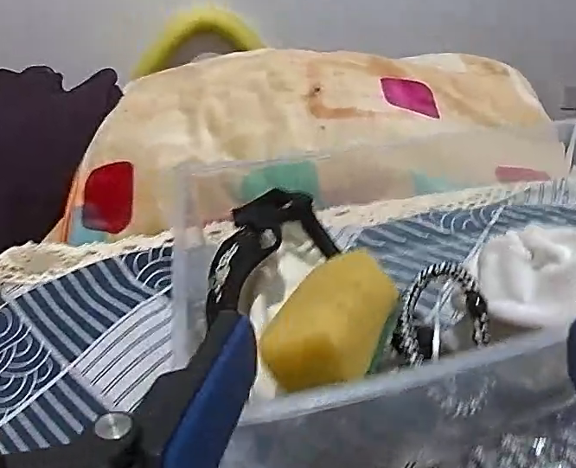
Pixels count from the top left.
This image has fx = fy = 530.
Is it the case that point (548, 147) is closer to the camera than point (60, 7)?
yes

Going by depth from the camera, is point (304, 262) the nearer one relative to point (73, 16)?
yes

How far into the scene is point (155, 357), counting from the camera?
It's roughly 0.280 metres from the lens.

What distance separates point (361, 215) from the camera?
I'd estimate 0.322 metres.

